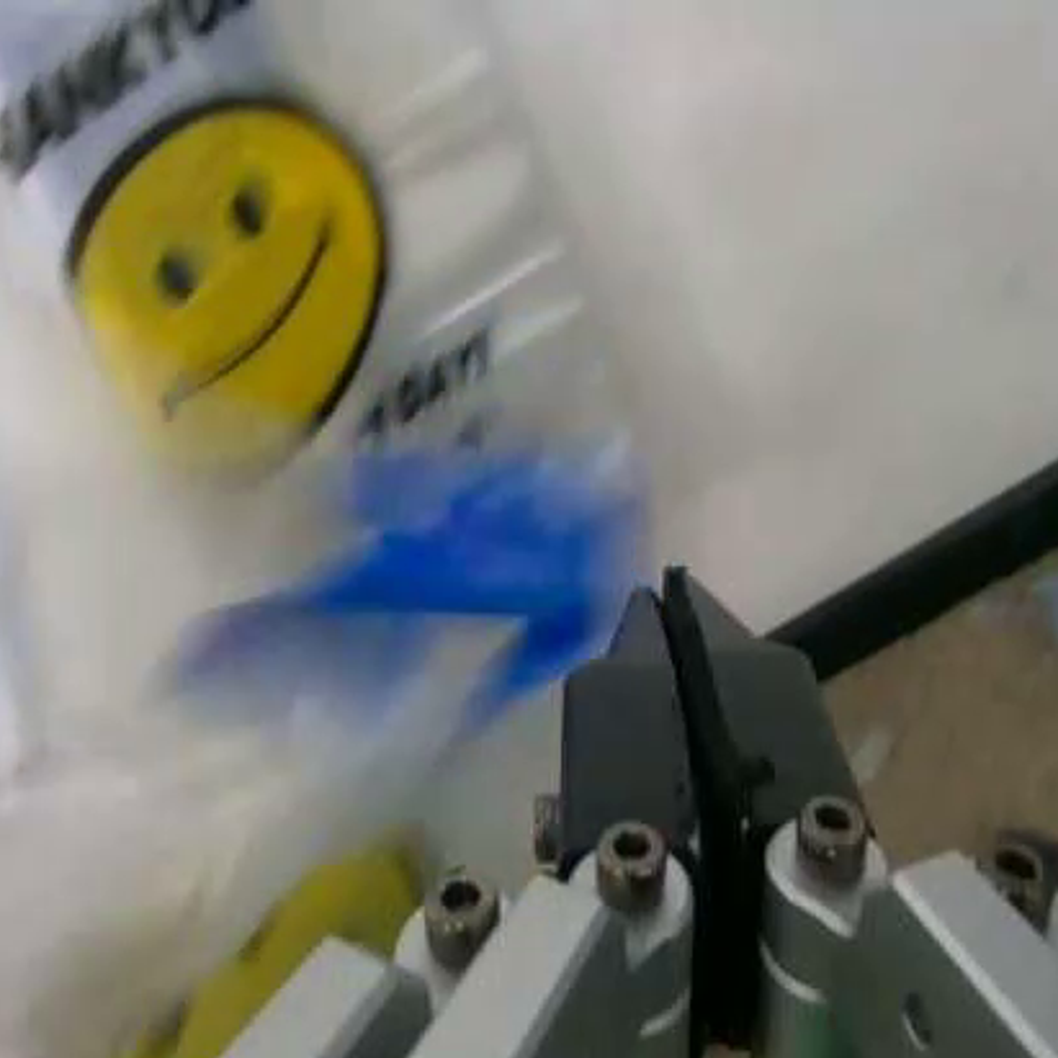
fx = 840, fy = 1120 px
**Does the smiley fit in 8 cm of space side to side? (Y/N)**
N.

